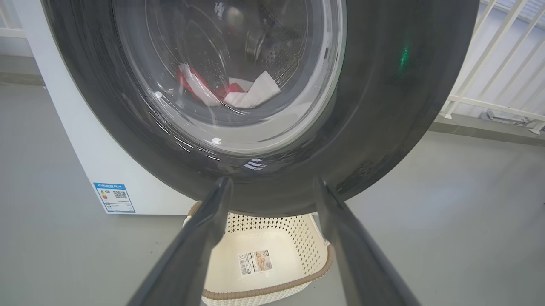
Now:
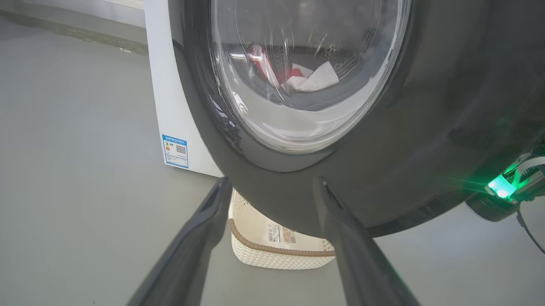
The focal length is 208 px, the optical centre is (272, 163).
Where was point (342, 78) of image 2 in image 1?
[283, 86]
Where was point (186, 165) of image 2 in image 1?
[132, 210]
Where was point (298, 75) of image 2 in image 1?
[236, 90]
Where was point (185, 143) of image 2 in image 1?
[122, 186]
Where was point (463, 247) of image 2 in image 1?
[435, 225]
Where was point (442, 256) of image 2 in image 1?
[418, 240]
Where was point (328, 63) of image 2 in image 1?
[265, 73]
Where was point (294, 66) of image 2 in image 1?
[230, 81]
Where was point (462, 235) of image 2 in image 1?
[431, 213]
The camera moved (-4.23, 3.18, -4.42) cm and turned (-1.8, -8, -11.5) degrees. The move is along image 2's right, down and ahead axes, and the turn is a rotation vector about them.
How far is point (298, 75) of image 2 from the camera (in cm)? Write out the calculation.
Same point in image 1: (236, 90)
Lens distortion: small
Without the rotation = (236, 90) rotated by (1.8, 8, 11.5) degrees = (281, 80)
Shift in x = 281 − 298 = -17 px
Pixels from centre = 281 − 272 = 9 px
Depth = (focal length × move right − pixels from centre × move ahead) / shift = (208 × (-4.23) − 9 × (-4.42)) / (-17) = (-879.84 − (-39.78)) / (-17) = -840.06 / (-17) = 49.4 cm
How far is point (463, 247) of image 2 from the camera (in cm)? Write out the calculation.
Same point in image 1: (435, 225)
Lens distortion: too large to triangulate
Estimated depth ≈ 71.0 cm
